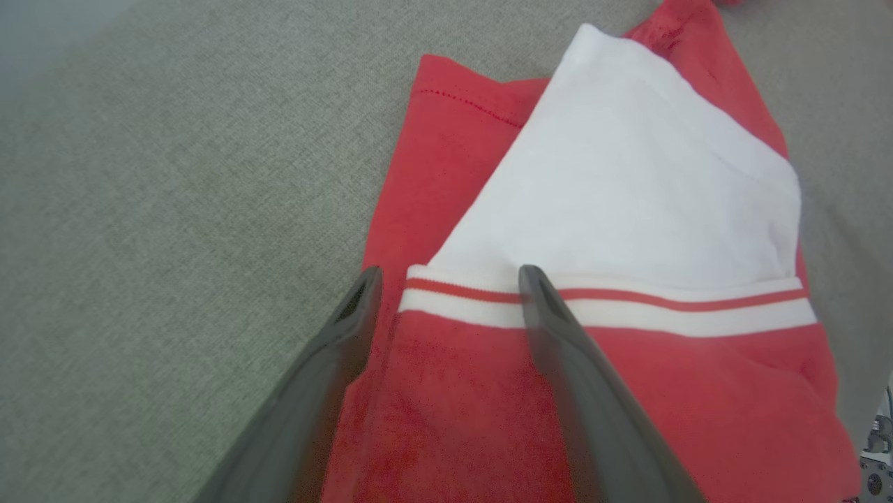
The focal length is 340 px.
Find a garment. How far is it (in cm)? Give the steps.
Position in the image: (637, 194)
Edges: (366, 250), (796, 250)
Size in pixels = 796 − 366 = 430 px
Real size ≈ 17.6 cm
Distance from the camera = focal length × real size ÷ size in pixels = 340 × 17.6 ÷ 430 = 13.9 cm
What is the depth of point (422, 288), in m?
0.12
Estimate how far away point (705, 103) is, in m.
0.14
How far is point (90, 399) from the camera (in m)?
0.11
